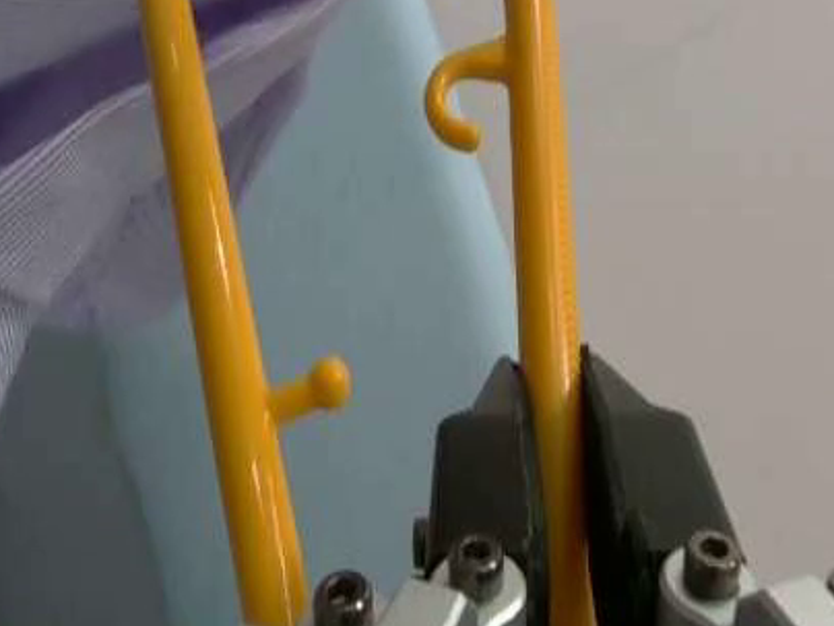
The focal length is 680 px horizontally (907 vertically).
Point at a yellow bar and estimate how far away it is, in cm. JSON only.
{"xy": [261, 525], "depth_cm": 11.6}
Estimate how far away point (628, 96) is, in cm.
69.5
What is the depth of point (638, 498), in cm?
10.0
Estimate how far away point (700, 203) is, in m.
0.677
